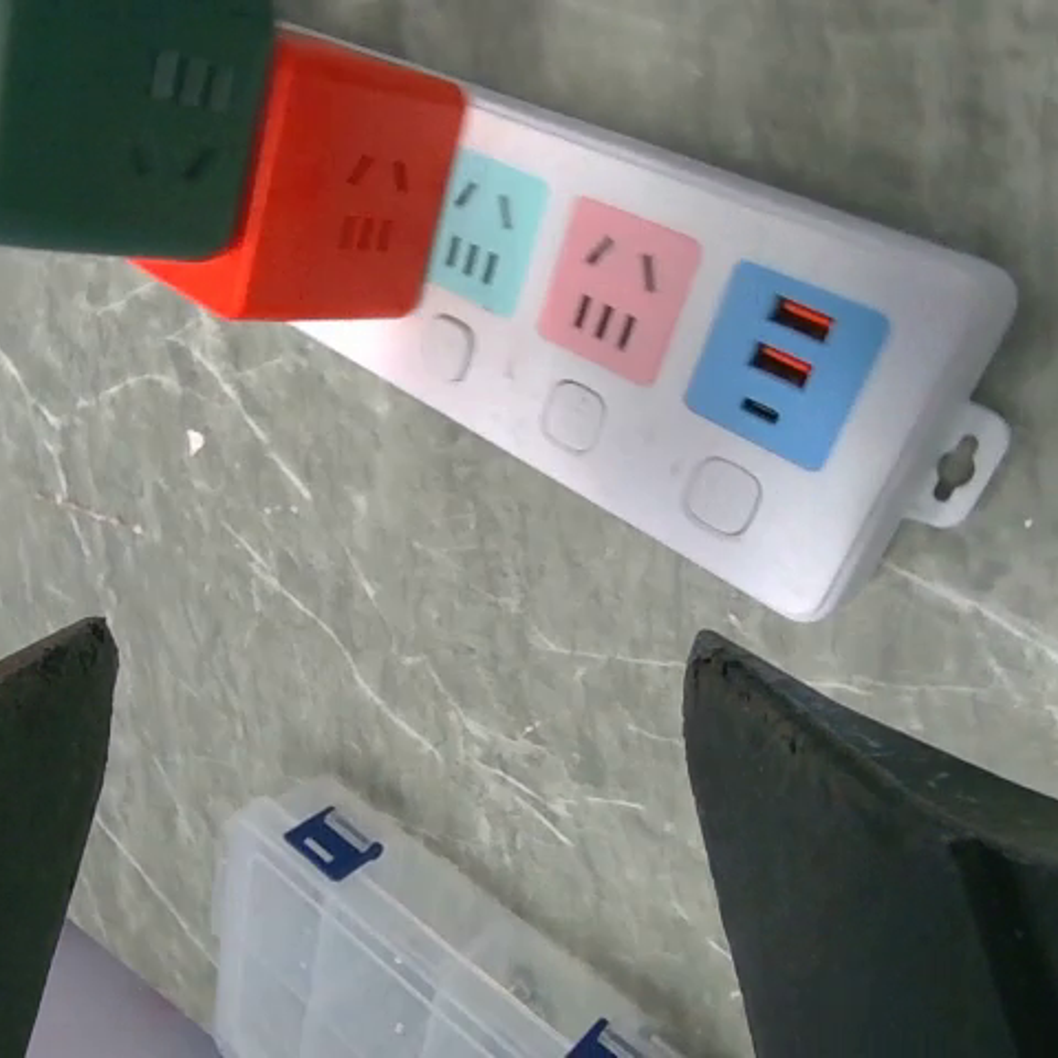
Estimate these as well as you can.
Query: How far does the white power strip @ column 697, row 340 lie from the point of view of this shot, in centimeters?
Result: From where the picture was taken, the white power strip @ column 697, row 340 is about 20.6 cm away.
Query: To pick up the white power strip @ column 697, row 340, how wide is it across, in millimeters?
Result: The width across the white power strip @ column 697, row 340 works out to 79 mm.
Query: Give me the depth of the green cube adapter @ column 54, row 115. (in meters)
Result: From the lens, the green cube adapter @ column 54, row 115 is about 0.161 m away.
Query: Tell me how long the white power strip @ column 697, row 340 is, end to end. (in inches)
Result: The longest side of the white power strip @ column 697, row 340 is approximately 5.6 in.
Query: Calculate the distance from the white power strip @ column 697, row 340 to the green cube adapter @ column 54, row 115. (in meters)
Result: The 3D distance between the white power strip @ column 697, row 340 and the green cube adapter @ column 54, row 115 comes to 0.133 m.
